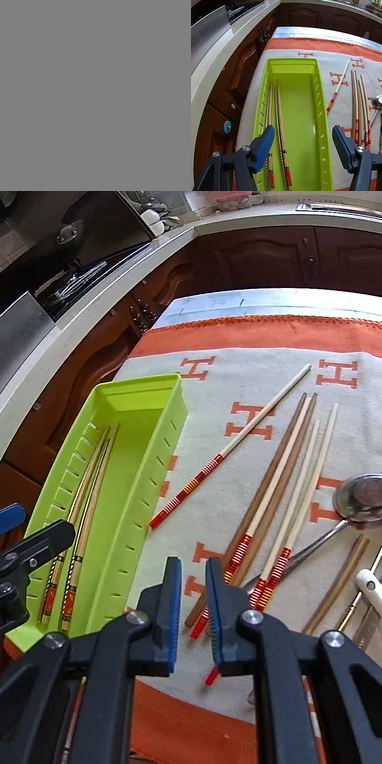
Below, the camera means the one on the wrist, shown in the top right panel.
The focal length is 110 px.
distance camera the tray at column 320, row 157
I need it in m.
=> ~0.164 meters.
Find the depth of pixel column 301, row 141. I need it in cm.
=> ~18.9 centimeters.
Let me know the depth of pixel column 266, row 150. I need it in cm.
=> ~9.0 centimeters.
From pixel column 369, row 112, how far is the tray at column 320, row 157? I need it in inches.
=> ~6.4 inches.
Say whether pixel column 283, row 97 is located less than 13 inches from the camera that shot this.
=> Yes.
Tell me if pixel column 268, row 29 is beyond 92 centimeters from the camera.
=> No.
